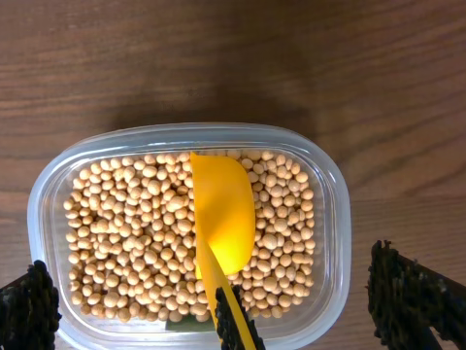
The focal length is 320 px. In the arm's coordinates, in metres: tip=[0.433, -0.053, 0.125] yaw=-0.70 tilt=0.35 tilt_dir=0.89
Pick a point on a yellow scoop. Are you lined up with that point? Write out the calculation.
Yellow scoop: at (222, 190)
Spot straight below the gripper: (202, 243)
Offset right in the picture ≈ 0.008 m
Offset up in the picture ≈ 0.023 m
Picture right, in the arm's axes = (cos(yaw), sin(yaw)) = (cos(-0.70), sin(-0.70)) = (0.765, -0.644)
Picture up, in the arm's axes = (-sin(yaw), cos(yaw)) = (0.644, 0.765)
Move = offset right · picture right + offset up · picture up = 0.008 · (0.765, -0.644) + 0.023 · (0.644, 0.765) = (0.021, 0.012) m
Goal = tip + move = (0.433, -0.053) + (0.021, 0.012) = (0.454, -0.041) m
Distance to move = √(0.021² + 0.012²) = 0.024 m
Lined up (within 0.02 m)? 0.024 ≥ 0.02, so no
